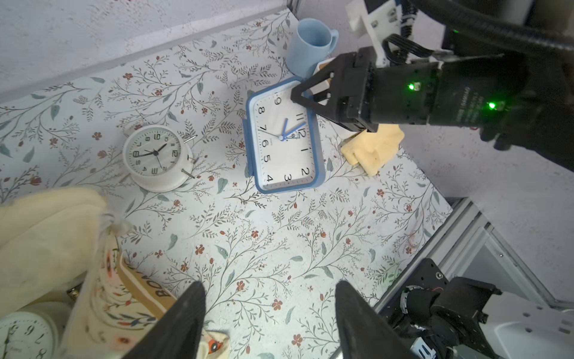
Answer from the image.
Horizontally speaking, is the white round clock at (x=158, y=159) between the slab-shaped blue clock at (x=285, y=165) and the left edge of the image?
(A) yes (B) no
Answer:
A
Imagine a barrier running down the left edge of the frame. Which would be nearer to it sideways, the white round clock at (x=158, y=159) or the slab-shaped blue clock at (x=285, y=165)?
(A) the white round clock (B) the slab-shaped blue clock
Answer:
A
